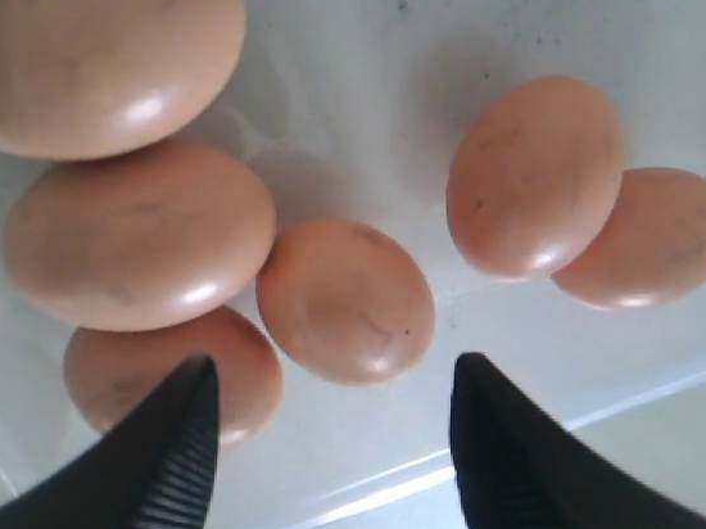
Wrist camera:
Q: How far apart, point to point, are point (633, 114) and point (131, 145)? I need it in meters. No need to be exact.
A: 0.16 meters.
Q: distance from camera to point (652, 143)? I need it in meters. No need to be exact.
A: 0.22 meters.
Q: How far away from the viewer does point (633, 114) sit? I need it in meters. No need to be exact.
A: 0.21 meters.
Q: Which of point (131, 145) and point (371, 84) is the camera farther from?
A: Point (371, 84).
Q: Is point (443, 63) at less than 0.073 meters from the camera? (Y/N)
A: N.
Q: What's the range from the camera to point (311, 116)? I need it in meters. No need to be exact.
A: 0.17 meters.
